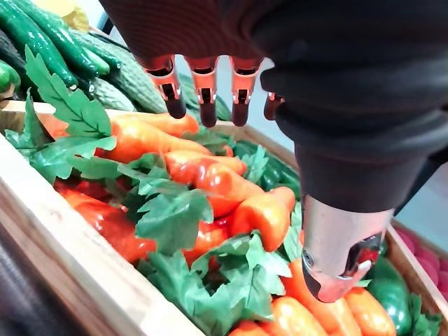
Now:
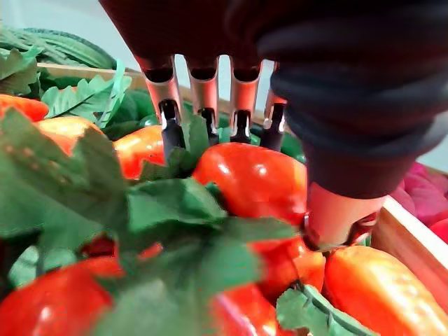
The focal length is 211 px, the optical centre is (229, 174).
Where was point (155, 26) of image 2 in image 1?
on the gripper
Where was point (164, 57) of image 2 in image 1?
on the gripper
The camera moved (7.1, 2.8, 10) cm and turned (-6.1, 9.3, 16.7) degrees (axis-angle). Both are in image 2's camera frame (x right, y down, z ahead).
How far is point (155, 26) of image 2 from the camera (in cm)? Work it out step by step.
Same point in image 1: it moves with the camera, so can't triangulate
Depth by eye ≈ 7.2 cm
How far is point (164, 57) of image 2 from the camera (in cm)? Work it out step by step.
Same point in image 1: it moves with the camera, so can't triangulate
Depth by eye ≈ 9.4 cm
